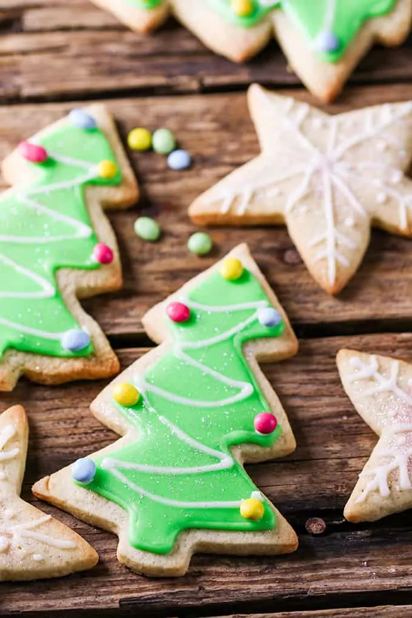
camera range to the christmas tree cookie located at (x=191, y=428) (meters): 0.335
